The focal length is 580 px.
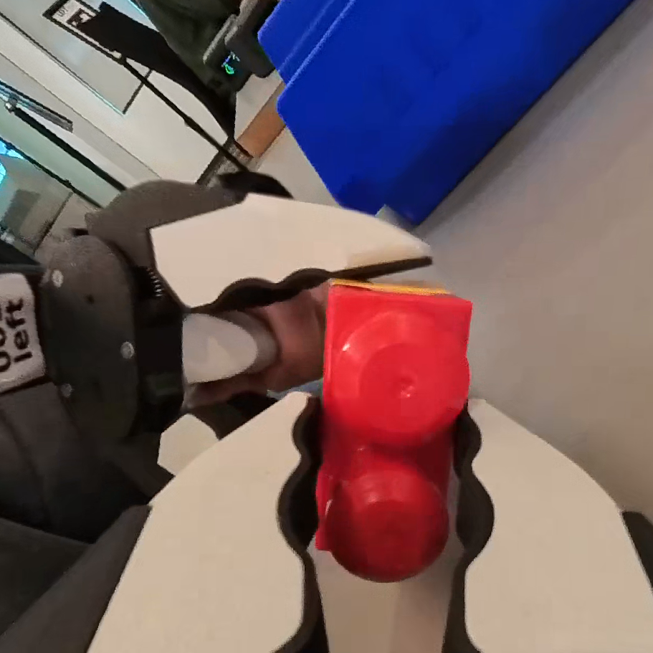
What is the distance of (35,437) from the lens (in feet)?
1.326

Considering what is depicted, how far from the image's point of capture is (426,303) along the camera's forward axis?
0.117 metres

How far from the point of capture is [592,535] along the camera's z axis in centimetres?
7.9

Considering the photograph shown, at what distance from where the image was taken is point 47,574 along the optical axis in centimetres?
36.0

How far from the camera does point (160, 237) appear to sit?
0.202 m

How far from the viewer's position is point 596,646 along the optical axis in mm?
61

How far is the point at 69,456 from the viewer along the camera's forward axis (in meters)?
0.405

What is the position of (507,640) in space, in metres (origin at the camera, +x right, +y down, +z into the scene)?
(0.022, 0.039, 0.063)

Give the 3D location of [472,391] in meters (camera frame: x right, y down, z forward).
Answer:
(0.062, 0.030, 0.236)

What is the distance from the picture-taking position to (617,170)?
0.246m

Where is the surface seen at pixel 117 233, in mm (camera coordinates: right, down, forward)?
(-68, -26, 213)

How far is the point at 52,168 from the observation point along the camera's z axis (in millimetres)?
4709
